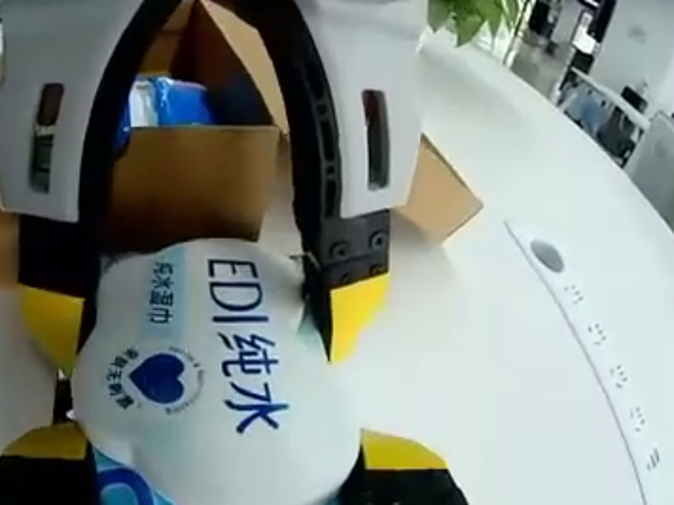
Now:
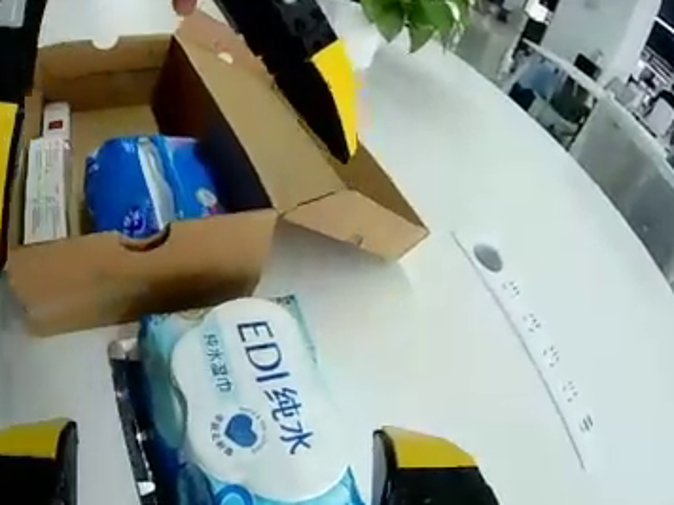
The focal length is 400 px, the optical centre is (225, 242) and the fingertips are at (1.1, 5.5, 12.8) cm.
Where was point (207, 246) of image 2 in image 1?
[184, 162]
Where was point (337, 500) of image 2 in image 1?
out of view
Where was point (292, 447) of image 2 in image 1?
[243, 421]
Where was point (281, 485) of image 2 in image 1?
[206, 485]
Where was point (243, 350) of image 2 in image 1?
[206, 285]
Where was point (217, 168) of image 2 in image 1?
[224, 113]
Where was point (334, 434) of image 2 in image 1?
[320, 418]
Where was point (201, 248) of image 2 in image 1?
[176, 164]
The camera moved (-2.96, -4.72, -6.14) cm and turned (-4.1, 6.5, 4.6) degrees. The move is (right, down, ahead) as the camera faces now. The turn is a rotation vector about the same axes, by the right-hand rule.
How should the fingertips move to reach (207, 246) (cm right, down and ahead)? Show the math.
Same point in image 1: (184, 162)
Lens distortion: small
With the camera's turn undone = (184, 162) rotated by (4.1, -6.5, -4.6) degrees = (129, 135)
Parallax in y = 135 - 246 = -111 px
Pixels from centre = 135 - 242 = -107 px
Depth = (focal length × move down - pixels from centre × move ahead) / parallax = (400 × (-4.72) - (-107) × (-6.14)) / (-111) = (-1888 - 656.98) / (-111) = -2544.98 / (-111) = 22.9 cm
Right of the camera = (x - centre x) × depth / focal length = (207 - 225) × 22.9 / 400 = -1.0 cm
Down from the camera = (y - centre y) × depth / focal length = (246 - 242) × 22.9 / 400 = 0.2 cm
From the fingertips = (right, down, depth) - fingertips = (-1.0, 0.2, 22.9) - (1.1, 5.5, 12.8) = (-2.1, -5.3, 10.1) cm
If I closed now, would that point be between the fingertips? no
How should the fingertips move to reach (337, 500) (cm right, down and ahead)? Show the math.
Same point in image 1: out of view, so can't triangulate
Depth by eye ≈ 15.0 cm
Right of the camera ≈ 5.1 cm
Down from the camera ≈ 11.8 cm
From the fingertips = (right, down, depth) - fingertips = (5.1, 11.8, 15.0) - (1.1, 5.5, 12.8) = (4.0, 6.3, 2.2) cm
If I closed now, would that point be between the fingertips? no
